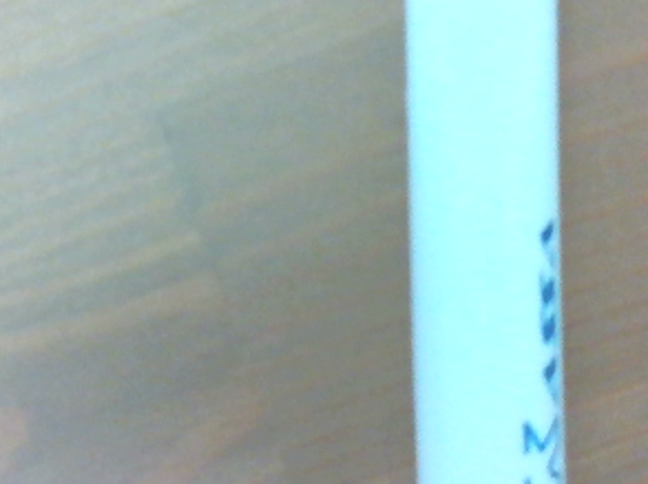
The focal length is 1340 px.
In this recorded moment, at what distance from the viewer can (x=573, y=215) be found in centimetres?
14.5

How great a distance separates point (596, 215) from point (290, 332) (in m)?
0.035

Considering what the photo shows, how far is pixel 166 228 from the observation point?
14.5cm

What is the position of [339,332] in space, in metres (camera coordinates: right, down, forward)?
(0.002, 0.010, 0.146)

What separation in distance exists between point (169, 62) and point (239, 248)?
22 millimetres

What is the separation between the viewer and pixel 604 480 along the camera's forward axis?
147 mm

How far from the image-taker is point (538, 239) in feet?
0.432

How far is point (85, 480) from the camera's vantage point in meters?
0.147

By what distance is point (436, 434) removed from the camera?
0.134 metres

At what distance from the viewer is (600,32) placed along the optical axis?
0.144 meters

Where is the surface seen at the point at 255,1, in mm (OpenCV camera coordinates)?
(-7, -26, 143)

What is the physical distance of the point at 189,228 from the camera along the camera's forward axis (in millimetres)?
145

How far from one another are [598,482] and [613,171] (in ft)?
0.109

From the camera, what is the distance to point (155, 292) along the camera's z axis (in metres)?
0.145

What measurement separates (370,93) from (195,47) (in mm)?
20

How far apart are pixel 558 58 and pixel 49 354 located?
63 millimetres

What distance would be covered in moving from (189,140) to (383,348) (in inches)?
1.21

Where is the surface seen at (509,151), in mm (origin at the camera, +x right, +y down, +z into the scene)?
(18, -9, 131)
